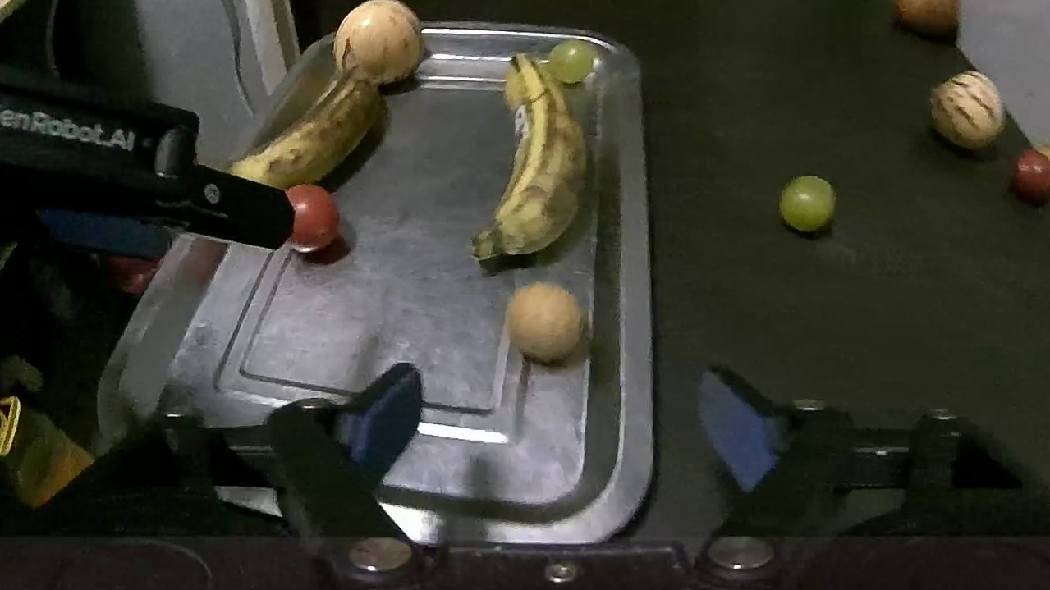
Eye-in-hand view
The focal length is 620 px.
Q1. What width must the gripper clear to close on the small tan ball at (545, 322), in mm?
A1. 30 mm

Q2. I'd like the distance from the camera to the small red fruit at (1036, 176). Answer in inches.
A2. 11.7 in

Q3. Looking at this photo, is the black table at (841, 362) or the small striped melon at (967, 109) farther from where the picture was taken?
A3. the small striped melon

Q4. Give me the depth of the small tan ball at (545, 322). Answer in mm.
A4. 212 mm

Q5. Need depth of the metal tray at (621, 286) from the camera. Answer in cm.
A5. 23.6 cm

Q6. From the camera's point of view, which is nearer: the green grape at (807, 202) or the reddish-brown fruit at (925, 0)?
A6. the green grape

